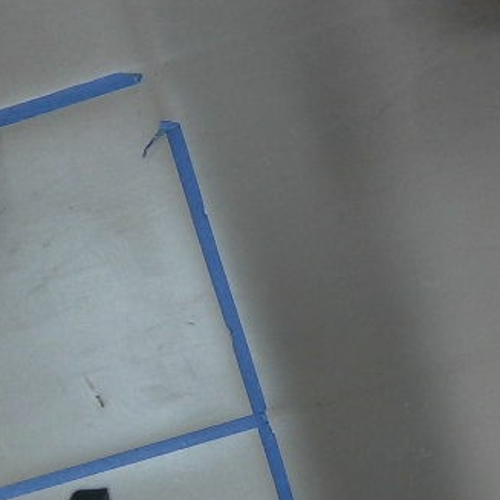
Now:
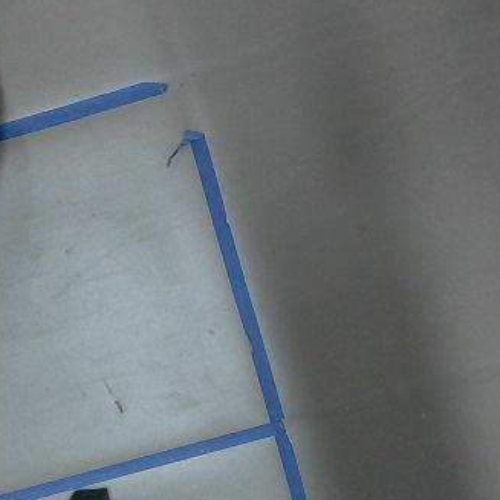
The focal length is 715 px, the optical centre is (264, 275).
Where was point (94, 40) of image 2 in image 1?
[66, 30]
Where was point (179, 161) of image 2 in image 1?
[155, 151]
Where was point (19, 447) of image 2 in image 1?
[0, 443]
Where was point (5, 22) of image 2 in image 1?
out of view
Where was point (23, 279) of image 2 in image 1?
[0, 273]
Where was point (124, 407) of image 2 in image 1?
[105, 401]
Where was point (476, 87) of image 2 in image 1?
[452, 72]
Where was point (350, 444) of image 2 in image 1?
[334, 434]
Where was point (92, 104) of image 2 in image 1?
[66, 95]
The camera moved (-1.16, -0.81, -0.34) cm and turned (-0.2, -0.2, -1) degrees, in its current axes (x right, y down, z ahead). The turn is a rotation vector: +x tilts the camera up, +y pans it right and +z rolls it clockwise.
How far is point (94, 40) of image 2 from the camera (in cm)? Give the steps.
Same point in image 1: (66, 30)
Lens distortion: small
Without the rotation = (66, 30) rotated by (0.2, 0.2, 1) degrees = (73, 24)
Shift in x = 73 - 94 = -21 px
Pixels from centre = 73 - 264 = -191 px
Depth = (focal length × move right - pixels from centre × move ahead) / shift = (715 × (-1.16) - (-191) × (-0.34)) / (-21) = (-829.4 - 64.94) / (-21) = -894.34 / (-21) = 42.6 cm
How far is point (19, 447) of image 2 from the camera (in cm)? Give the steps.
Same point in image 1: (0, 443)
Lens distortion: small
Without the rotation = (0, 443) rotated by (0.2, 0.2, 1) degrees = (0, 436)
Shift in x = 0 - 19 = -19 px
Pixels from centre = 0 - 264 = -264 px
Depth = (focal length × move right - pixels from centre × move ahead) / shift = (715 × (-1.16) - (-264) × (-0.34)) / (-19) = (-829.4 - 89.76) / (-19) = -919.16 / (-19) = 48.4 cm
